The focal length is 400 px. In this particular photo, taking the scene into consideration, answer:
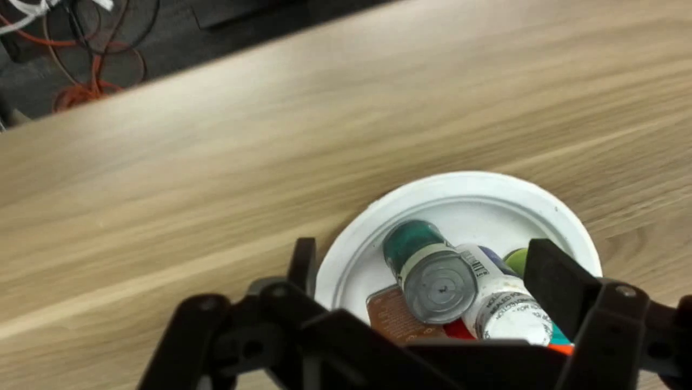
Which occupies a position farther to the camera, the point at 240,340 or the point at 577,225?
the point at 577,225

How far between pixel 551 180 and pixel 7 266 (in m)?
0.388

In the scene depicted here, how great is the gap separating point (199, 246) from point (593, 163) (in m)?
0.291

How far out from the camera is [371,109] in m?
0.266

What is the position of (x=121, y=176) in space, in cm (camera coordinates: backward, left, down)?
(-26.4, 15.1, -1.4)

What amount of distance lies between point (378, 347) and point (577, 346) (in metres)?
0.043

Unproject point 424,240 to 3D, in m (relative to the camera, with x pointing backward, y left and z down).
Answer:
(-0.238, -0.046, 0.026)

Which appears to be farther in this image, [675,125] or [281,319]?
[675,125]

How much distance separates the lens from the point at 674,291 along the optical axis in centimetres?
32.4

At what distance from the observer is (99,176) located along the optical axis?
10.36 inches

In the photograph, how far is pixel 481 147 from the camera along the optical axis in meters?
0.279

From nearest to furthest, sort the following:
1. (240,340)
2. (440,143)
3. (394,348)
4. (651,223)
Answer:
(394,348)
(240,340)
(440,143)
(651,223)

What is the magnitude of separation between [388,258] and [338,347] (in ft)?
0.594

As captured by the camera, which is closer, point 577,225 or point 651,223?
point 577,225

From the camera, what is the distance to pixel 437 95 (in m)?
0.268

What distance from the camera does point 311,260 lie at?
0.447ft

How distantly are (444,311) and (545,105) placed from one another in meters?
0.164

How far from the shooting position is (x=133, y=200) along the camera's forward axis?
10.58 inches

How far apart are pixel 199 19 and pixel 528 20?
3.779ft

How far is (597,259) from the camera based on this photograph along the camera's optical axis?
28.7 cm

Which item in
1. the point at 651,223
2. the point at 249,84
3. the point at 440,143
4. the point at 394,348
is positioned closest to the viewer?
the point at 394,348

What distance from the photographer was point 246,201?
0.275m

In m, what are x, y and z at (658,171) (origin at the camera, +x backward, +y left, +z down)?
(-0.295, -0.231, -0.019)
